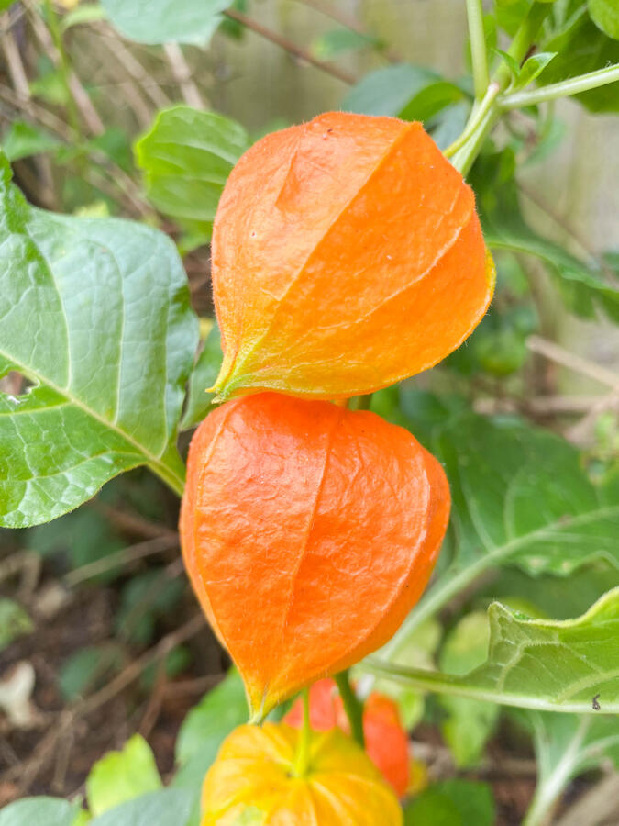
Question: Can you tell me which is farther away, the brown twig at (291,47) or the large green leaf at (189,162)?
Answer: brown twig

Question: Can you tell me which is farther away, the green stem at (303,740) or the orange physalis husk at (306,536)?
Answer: green stem

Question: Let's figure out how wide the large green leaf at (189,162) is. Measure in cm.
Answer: 2.4

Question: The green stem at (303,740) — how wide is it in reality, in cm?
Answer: 0.2

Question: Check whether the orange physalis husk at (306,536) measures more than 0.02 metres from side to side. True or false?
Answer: true

